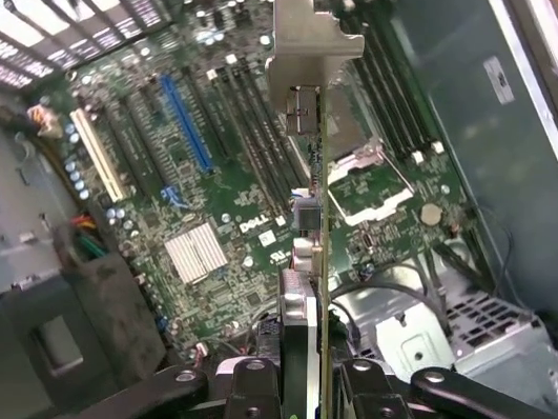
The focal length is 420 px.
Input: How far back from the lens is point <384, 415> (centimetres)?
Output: roughly 8.3 cm
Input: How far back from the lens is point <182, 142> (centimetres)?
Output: roughly 37.4 cm
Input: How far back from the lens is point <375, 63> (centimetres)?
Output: roughly 37.5 cm
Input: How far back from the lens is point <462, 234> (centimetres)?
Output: roughly 40.0 cm
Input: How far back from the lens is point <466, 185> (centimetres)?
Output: roughly 38.1 cm
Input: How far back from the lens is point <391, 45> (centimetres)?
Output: roughly 37.5 cm
